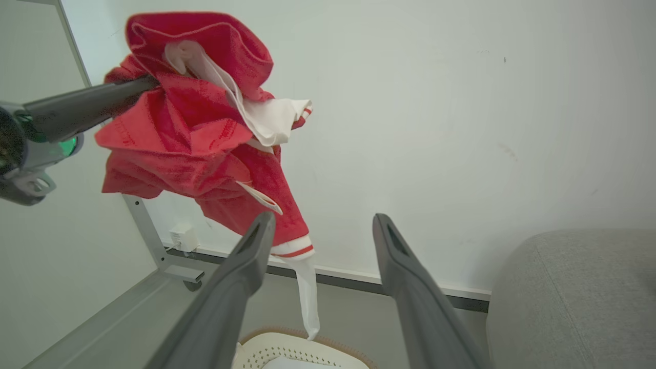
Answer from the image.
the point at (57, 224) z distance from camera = 62.6 centimetres.
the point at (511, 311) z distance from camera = 36.2 centimetres.
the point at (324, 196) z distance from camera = 68.2 centimetres.
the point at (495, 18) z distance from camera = 40.0 centimetres.
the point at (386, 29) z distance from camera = 46.6 centimetres.
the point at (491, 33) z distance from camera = 41.0 centimetres.
